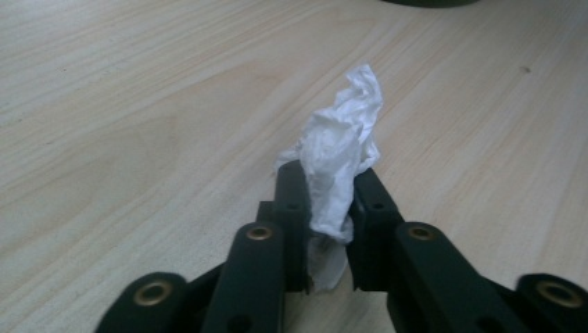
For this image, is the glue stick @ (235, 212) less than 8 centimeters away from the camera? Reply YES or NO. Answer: not in frame
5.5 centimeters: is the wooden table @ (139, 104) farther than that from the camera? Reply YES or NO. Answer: YES
